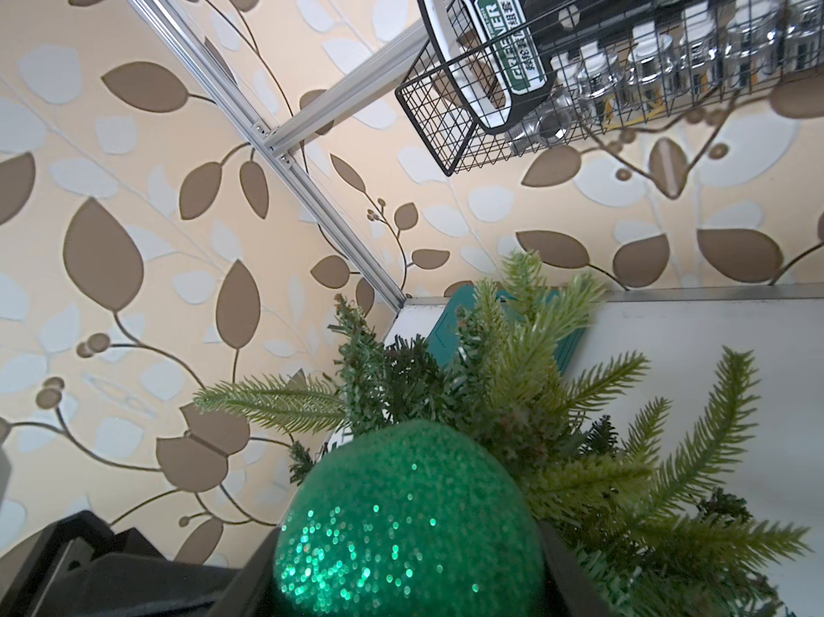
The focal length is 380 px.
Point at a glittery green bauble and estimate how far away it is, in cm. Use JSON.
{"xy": [410, 567], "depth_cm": 6.5}
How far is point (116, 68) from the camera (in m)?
0.565
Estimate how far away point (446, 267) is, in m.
0.750
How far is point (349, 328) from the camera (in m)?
0.179
